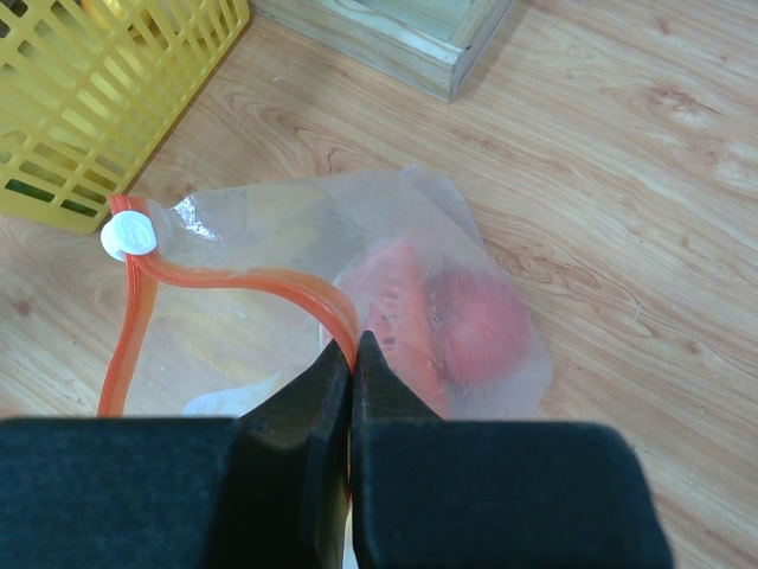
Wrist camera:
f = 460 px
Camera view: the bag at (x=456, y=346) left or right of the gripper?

Going by the photo, right.

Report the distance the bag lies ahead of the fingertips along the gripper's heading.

10.0 cm or so.

